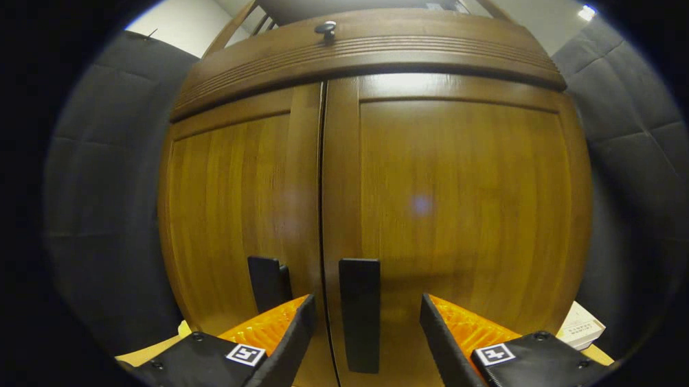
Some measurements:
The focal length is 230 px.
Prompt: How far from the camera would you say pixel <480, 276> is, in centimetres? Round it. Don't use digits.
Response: fifteen centimetres

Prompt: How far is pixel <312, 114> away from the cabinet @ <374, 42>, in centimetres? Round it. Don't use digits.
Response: twelve centimetres

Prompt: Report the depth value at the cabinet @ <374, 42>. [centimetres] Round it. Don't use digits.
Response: eighteen centimetres

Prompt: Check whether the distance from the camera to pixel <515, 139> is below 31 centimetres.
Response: yes

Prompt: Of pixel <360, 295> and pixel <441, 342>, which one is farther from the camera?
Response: pixel <360, 295>

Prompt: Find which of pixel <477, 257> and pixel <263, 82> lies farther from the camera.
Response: pixel <263, 82>

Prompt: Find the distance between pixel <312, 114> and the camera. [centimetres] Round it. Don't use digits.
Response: nineteen centimetres

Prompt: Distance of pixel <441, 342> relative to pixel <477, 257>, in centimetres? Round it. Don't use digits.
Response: ten centimetres

